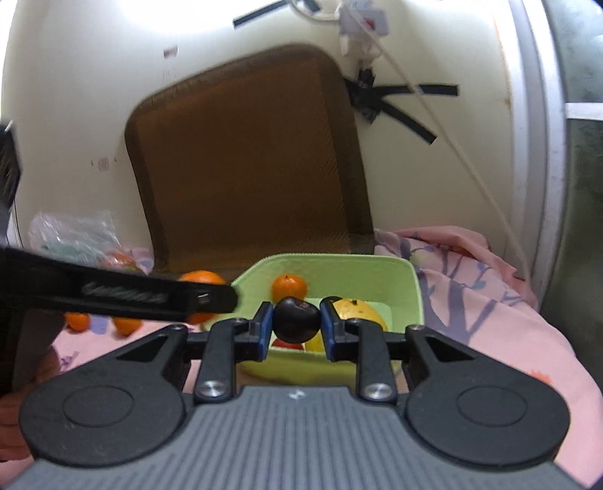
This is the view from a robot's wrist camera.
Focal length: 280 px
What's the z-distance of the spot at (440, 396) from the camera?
2.0 inches
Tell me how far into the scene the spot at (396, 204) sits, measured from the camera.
15.8 inches
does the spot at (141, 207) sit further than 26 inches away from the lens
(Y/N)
N
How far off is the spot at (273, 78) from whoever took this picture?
13.8 inches
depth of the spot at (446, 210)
15.3 inches
